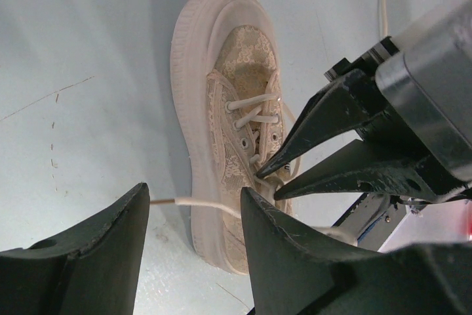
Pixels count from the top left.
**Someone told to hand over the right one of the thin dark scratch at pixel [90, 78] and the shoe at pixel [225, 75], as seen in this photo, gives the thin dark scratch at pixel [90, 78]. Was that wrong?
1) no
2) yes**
2) yes

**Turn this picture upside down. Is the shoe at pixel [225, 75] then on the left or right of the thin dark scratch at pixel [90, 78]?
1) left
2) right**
1) left

